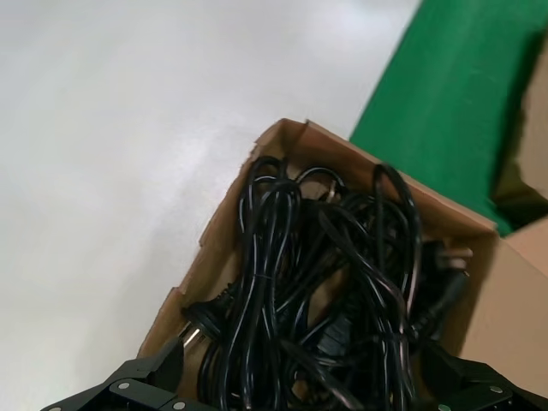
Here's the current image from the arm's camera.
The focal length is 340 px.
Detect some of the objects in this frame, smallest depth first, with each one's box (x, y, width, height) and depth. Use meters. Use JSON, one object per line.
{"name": "black power cable", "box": [187, 157, 268, 254], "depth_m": 0.275}
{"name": "green mat", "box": [351, 0, 197, 235], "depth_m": 0.348}

